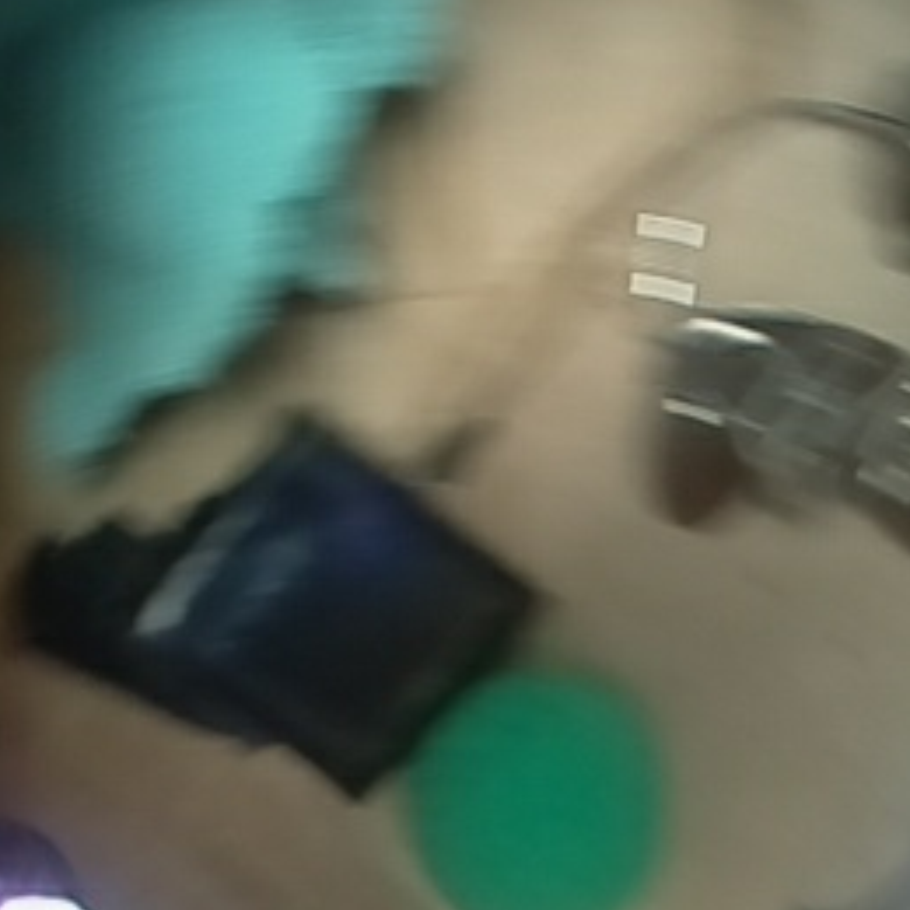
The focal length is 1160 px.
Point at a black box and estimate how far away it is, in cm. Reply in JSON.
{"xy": [274, 600], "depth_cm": 16.7}
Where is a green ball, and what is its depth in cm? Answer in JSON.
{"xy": [537, 806], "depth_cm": 17.2}
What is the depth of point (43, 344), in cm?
19.8
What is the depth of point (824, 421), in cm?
18.1
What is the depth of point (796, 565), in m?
0.186
